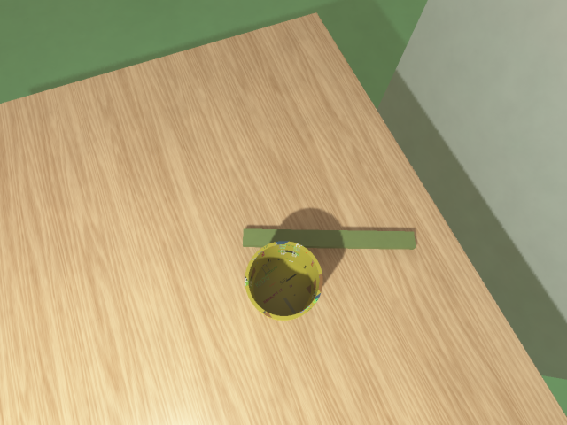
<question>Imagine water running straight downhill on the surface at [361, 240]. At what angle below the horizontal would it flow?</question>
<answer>0 degrees</answer>
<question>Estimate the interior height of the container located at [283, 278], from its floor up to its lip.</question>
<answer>0.08 m</answer>
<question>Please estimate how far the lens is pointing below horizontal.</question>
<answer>70 degrees</answer>
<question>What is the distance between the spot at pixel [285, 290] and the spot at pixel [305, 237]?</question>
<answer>0.09 m</answer>
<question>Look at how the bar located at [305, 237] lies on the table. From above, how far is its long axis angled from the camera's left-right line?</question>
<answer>0 degrees</answer>
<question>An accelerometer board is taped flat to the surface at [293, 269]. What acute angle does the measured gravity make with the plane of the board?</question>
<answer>90 degrees</answer>
